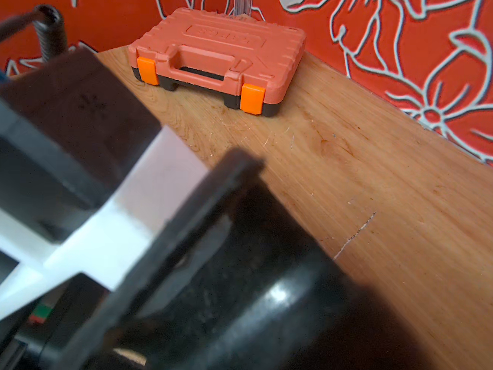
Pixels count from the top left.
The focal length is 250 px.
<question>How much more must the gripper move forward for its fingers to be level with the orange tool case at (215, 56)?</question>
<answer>38.9 cm along the approach axis.</answer>
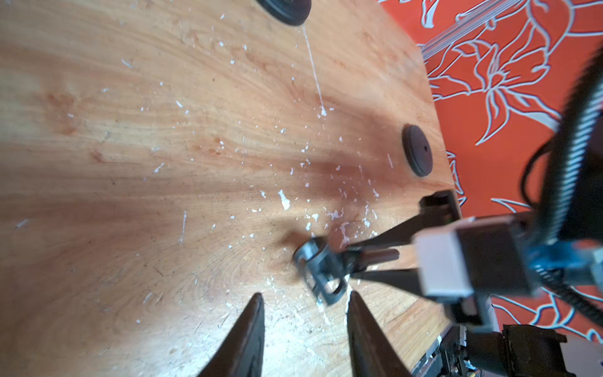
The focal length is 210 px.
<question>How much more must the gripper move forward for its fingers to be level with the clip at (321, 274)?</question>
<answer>7.4 cm along the approach axis.</answer>
